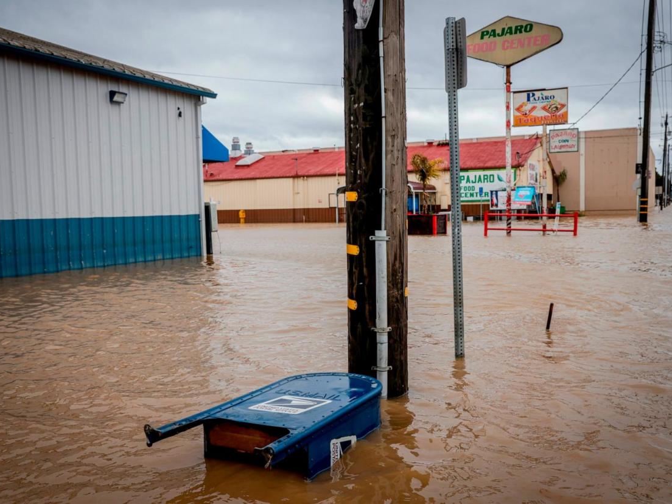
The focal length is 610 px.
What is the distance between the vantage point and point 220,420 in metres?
3.28

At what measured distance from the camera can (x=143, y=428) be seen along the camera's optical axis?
12.7 ft

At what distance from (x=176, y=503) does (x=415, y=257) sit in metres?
12.8

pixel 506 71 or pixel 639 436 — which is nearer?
pixel 639 436

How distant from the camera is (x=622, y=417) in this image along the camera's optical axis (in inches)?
160

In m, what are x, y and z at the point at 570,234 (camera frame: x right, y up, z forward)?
(8.59, 0.66, 22.66)

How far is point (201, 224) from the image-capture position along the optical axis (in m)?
16.6

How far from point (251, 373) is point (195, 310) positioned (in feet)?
10.4

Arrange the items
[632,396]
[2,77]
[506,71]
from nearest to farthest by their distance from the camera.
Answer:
[632,396] → [2,77] → [506,71]

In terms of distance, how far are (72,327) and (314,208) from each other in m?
38.3

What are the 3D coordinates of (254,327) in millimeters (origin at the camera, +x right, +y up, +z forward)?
(-929, -858, 6984)

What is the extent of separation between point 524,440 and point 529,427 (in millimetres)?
234

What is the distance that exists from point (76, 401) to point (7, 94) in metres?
9.26

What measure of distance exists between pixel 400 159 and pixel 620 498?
2.46 metres

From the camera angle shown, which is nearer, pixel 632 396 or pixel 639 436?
pixel 639 436

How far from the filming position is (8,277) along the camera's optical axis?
11.7 m

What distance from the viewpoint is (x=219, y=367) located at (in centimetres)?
531

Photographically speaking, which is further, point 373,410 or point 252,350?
point 252,350

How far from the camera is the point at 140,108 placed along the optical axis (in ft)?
47.8

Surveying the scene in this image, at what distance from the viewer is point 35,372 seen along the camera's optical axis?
513 centimetres

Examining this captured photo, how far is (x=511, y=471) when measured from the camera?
10.8 ft

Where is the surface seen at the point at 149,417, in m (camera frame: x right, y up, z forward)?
(-1.25, -1.11, 4.10)

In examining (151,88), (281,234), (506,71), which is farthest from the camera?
(281,234)
